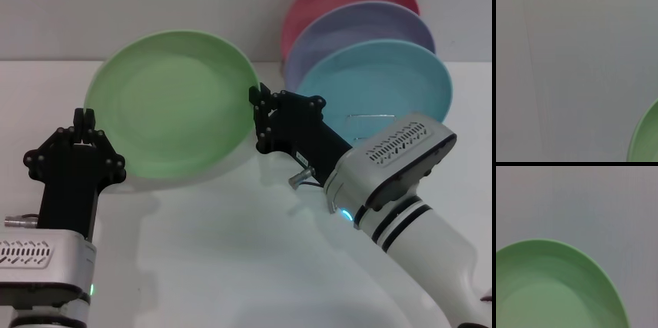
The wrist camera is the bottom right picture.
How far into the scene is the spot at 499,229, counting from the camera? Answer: about 374 millimetres
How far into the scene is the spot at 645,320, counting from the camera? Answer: about 328 millimetres
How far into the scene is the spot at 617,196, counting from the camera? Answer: about 355 millimetres
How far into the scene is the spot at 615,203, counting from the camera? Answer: about 355 millimetres
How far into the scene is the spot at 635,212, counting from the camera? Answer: about 345 millimetres
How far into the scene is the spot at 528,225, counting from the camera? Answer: about 368 millimetres
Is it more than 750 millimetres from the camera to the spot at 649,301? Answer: no
